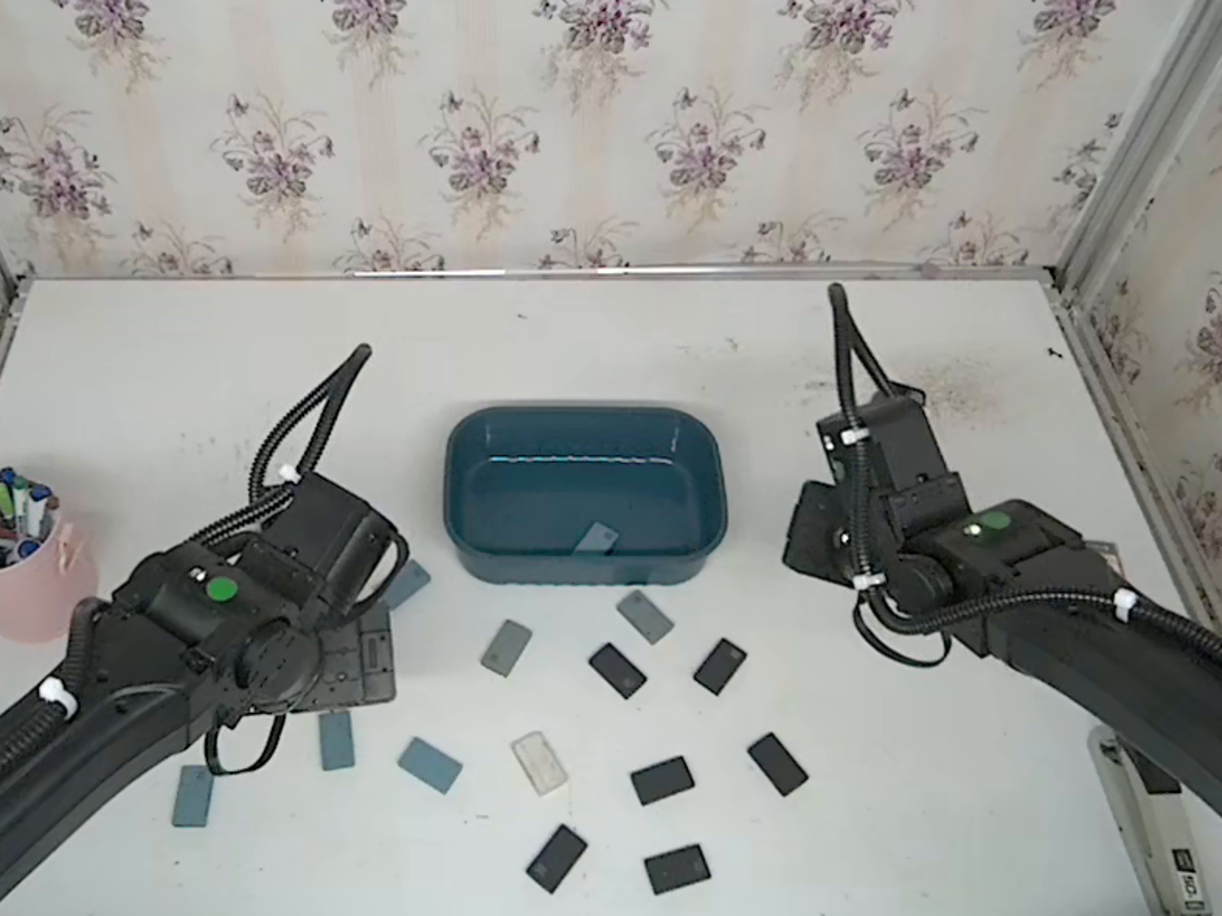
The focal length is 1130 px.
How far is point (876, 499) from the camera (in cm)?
66.5
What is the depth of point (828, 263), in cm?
127.2
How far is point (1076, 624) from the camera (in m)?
0.552
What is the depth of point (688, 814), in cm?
86.4
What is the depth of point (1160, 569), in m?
1.001
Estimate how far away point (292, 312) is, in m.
1.201
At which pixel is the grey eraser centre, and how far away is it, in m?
(506, 643), 0.948 m
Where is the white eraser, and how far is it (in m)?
(533, 752), 0.885 m
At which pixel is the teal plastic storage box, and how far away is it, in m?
(522, 485), 1.034 m
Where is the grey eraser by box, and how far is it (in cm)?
(643, 617), 96.4 cm
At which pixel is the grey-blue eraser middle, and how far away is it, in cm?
(432, 767), 88.1 cm
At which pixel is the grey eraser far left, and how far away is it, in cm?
(194, 786), 86.6 cm
